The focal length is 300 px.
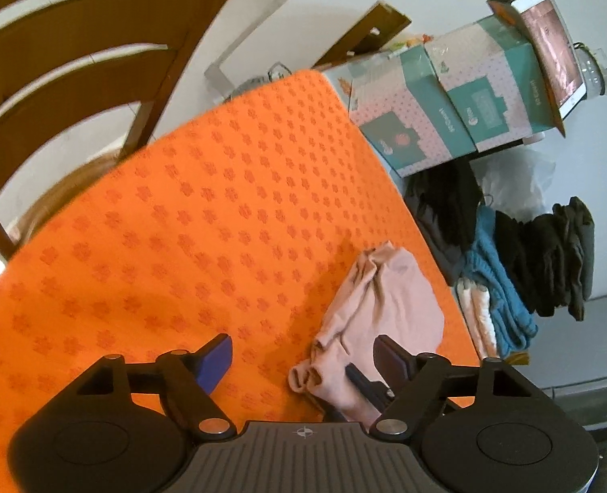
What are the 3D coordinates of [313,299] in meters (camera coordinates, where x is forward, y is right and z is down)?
(0.279, 0.010, 0.049)

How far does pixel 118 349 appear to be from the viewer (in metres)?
0.147

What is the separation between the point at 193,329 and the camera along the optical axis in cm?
18.7

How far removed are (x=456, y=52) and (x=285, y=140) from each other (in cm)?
28.5

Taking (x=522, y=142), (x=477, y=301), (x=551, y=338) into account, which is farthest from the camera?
(x=551, y=338)

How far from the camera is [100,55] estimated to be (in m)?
0.256

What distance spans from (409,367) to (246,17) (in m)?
2.252

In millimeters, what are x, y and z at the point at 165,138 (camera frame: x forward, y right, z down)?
(209, -107, -86)

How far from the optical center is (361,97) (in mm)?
429

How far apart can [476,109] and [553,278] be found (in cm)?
44.8

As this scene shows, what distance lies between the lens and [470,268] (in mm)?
591

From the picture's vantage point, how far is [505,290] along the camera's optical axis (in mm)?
564

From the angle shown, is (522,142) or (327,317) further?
(522,142)

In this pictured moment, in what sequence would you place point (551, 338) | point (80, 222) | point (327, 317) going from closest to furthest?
point (80, 222) → point (327, 317) → point (551, 338)

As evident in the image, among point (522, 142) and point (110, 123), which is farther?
point (110, 123)

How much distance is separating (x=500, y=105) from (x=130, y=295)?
0.483 meters

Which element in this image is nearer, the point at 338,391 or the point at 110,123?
the point at 338,391

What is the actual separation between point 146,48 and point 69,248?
33.6cm

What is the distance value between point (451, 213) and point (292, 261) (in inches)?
13.72

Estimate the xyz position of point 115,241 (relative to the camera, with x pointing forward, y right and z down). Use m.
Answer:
(0.162, -0.116, -0.005)

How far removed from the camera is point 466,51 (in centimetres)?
30.7

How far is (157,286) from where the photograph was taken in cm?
17.7

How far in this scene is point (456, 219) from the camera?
0.482 m
